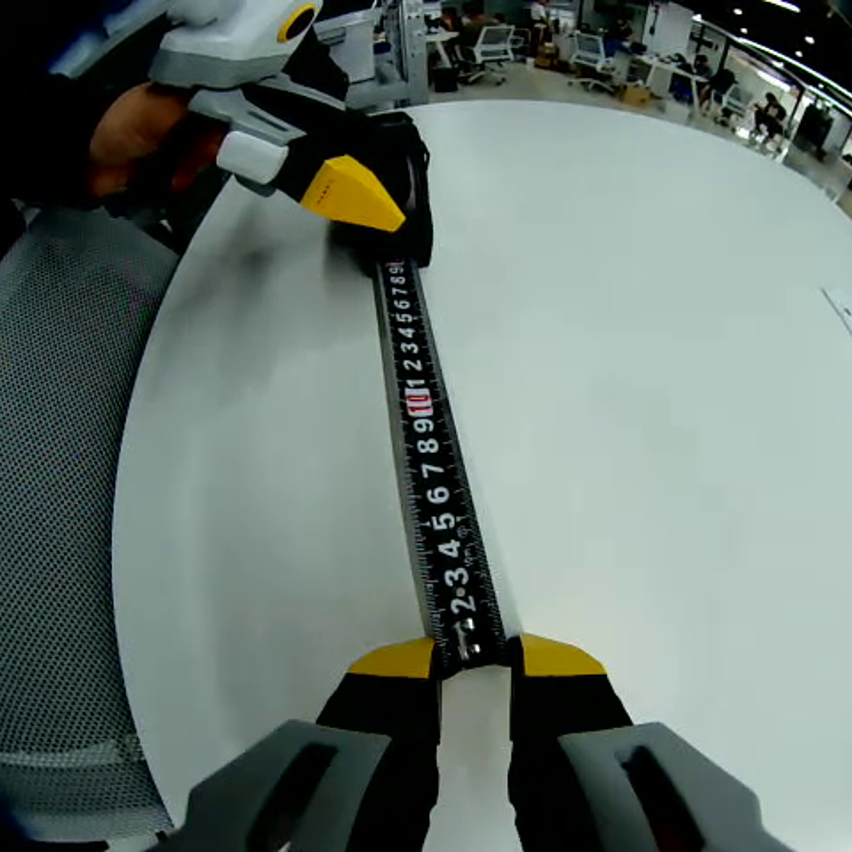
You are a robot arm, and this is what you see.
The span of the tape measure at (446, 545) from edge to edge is 0.9 inches.
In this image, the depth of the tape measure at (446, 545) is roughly 4.7 inches.
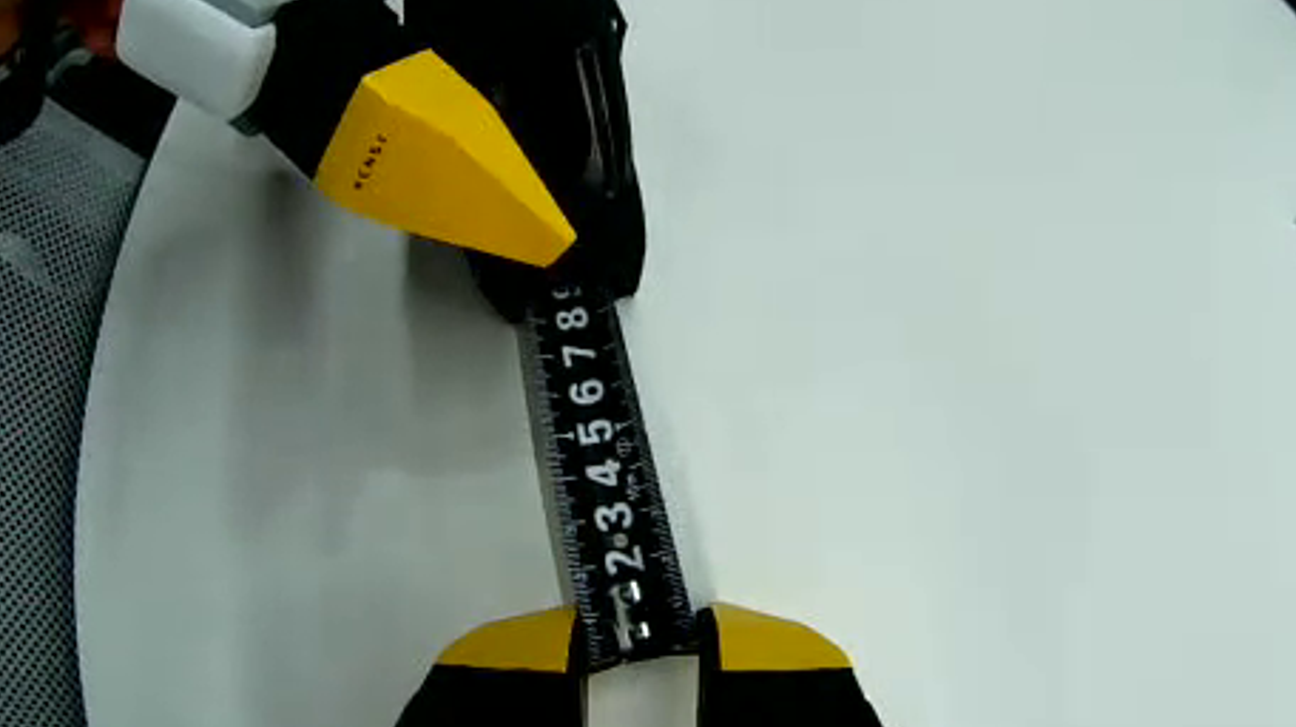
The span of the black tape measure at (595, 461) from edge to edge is 0.9 inches.
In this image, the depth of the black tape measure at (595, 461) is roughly 4.9 inches.
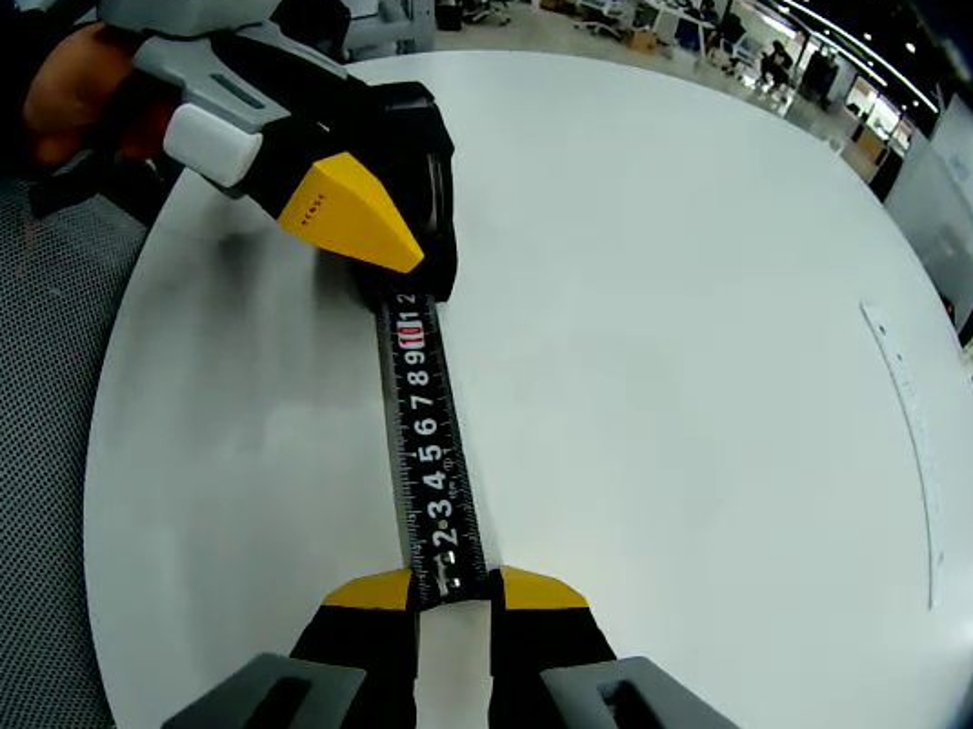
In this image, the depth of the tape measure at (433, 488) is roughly 4.8 inches.
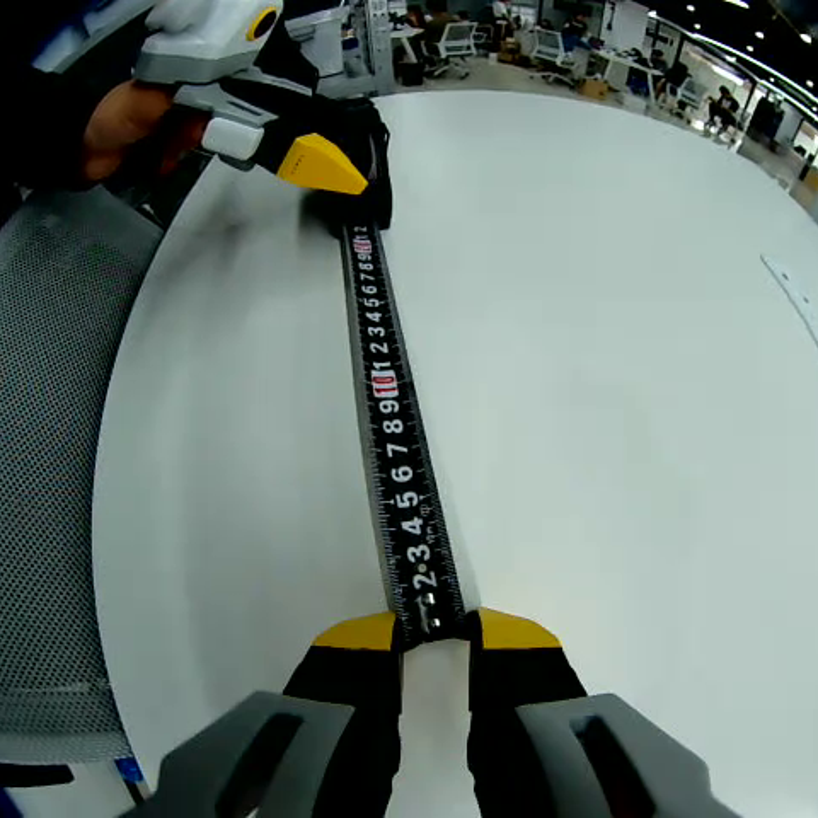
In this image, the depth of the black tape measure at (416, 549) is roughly 4.5 inches.
